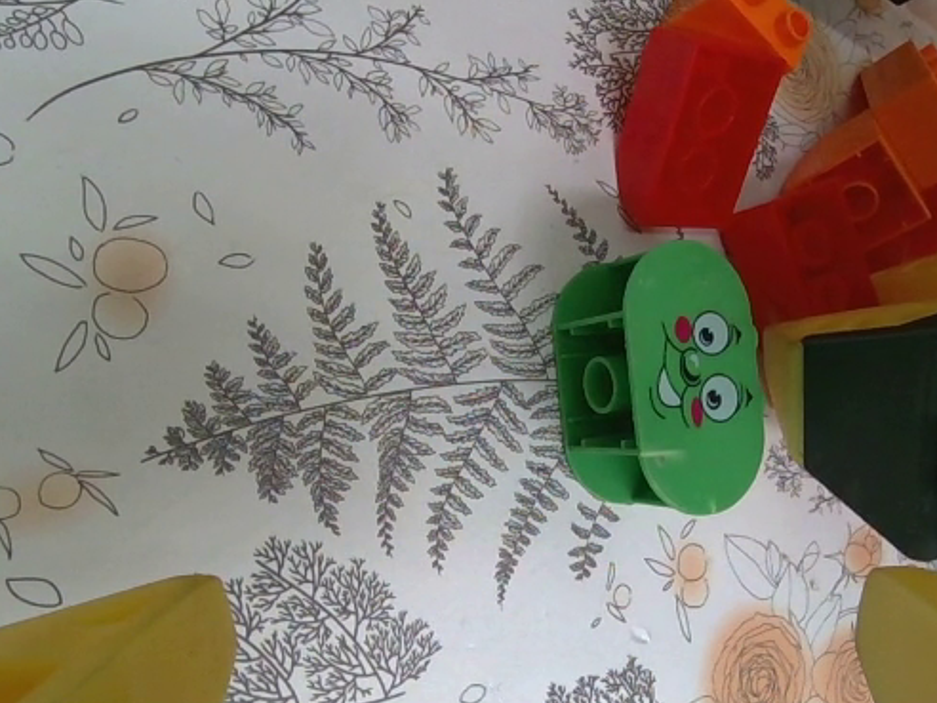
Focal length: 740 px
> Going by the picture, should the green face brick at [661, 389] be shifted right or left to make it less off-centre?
Left.
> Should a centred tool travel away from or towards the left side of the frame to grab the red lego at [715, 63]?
Away from.
